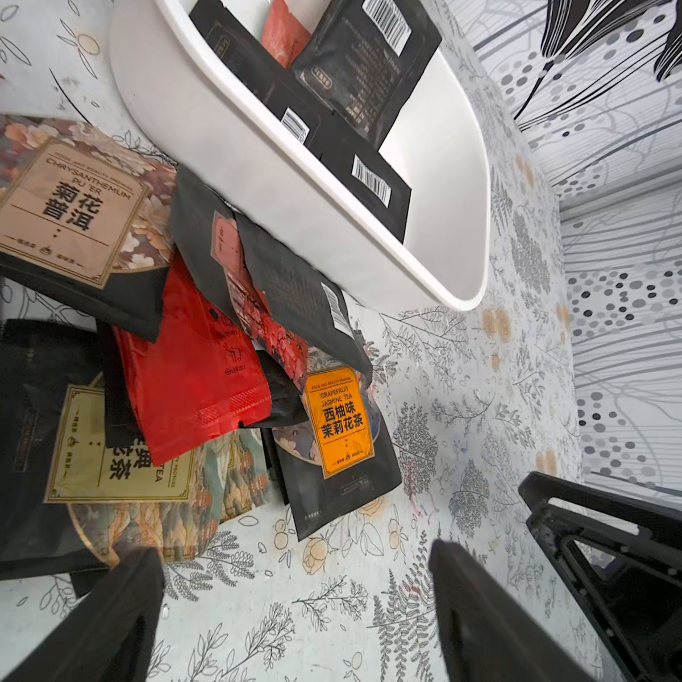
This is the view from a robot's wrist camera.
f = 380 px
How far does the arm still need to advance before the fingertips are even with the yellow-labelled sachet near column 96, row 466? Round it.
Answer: The yellow-labelled sachet near column 96, row 466 is 4 cm ahead.
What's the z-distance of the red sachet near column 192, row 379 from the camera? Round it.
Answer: Approximately 14 cm.
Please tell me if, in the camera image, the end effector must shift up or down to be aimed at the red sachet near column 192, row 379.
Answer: Head up to aim at the red sachet near column 192, row 379.
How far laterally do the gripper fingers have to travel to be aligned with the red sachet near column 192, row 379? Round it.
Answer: It comes to 3 cm left.
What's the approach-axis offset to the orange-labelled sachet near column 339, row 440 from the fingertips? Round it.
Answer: That'd be 10 cm.
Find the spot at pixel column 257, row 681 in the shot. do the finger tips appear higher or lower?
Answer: The finger tips are higher in the shot.
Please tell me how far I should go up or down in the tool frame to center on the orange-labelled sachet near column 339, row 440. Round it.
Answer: In the end effector's frame, the vertical correction needed to align with the orange-labelled sachet near column 339, row 440 is 4 cm down.
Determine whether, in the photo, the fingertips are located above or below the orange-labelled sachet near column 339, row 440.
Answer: In the photo, the fingertips are below the orange-labelled sachet near column 339, row 440.
